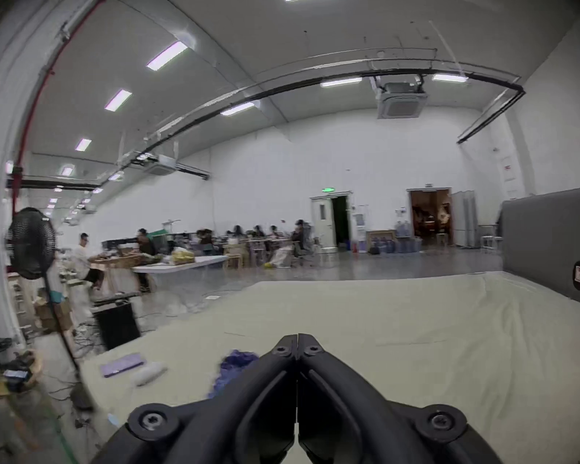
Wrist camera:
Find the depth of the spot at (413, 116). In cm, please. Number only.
367.3
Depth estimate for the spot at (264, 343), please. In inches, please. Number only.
26.2
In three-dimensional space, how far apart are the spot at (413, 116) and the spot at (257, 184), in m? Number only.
6.062
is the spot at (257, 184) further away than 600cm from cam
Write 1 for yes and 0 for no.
1
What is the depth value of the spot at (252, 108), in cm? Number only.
646.6
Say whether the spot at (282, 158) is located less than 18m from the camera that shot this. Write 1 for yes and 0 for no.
1
